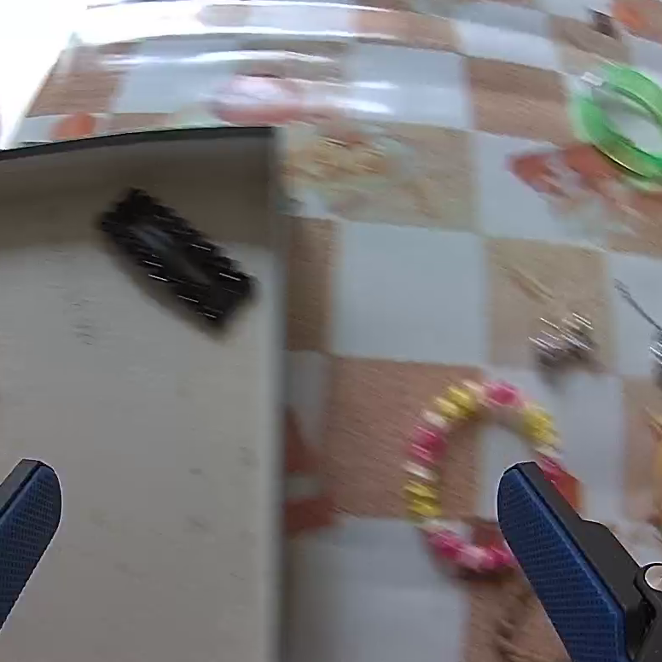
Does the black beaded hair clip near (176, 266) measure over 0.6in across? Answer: Yes
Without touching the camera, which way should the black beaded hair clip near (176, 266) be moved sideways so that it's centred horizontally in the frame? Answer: Right
